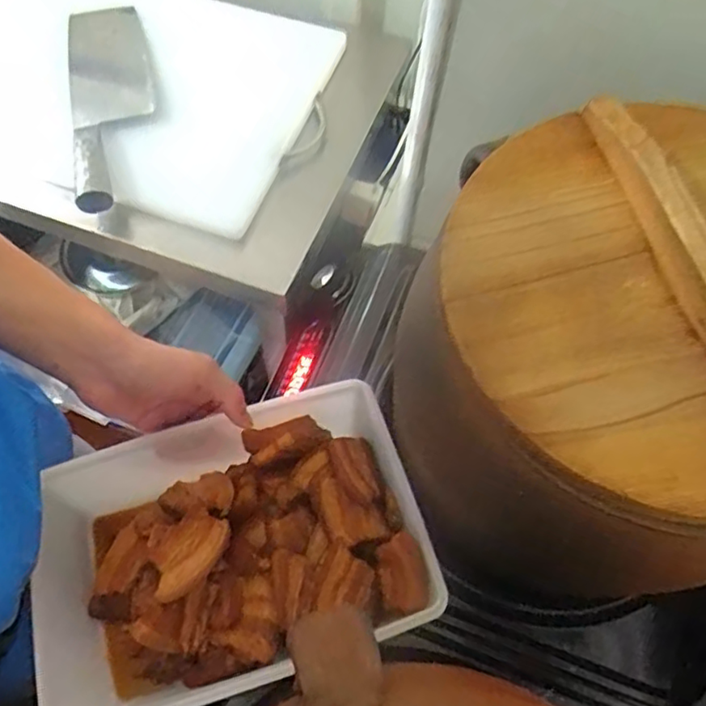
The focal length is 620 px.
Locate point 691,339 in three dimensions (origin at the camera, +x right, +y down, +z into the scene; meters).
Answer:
(0.162, -0.006, 0.305)

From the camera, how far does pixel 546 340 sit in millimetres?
305

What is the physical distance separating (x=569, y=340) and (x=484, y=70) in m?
0.419

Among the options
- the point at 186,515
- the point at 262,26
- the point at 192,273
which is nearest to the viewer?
the point at 186,515

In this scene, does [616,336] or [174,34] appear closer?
[616,336]

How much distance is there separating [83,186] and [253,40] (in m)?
0.309

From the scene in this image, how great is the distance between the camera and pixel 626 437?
0.286 metres

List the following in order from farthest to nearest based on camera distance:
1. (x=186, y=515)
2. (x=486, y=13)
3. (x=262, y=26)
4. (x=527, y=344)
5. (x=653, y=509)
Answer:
(x=262, y=26)
(x=486, y=13)
(x=186, y=515)
(x=527, y=344)
(x=653, y=509)

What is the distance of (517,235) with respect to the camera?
32.9 centimetres

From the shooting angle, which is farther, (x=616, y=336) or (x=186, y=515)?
(x=186, y=515)

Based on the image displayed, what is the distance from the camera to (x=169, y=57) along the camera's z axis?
84.7 cm

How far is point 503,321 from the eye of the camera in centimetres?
31.1

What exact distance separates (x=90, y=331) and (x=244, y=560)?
19.7cm

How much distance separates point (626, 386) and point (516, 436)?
0.058 m

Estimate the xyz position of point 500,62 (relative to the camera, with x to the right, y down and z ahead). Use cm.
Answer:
(13.7, -27.0, 59.0)

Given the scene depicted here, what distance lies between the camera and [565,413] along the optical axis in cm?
29.1

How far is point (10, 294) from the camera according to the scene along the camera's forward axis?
389 mm

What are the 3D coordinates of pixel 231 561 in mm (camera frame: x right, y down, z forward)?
(-90, 155, 456)

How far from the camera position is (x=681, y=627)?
0.450 meters

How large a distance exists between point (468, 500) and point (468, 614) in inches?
6.17

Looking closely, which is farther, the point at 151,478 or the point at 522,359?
the point at 151,478

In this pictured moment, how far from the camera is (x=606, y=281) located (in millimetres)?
322

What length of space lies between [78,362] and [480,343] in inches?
10.40
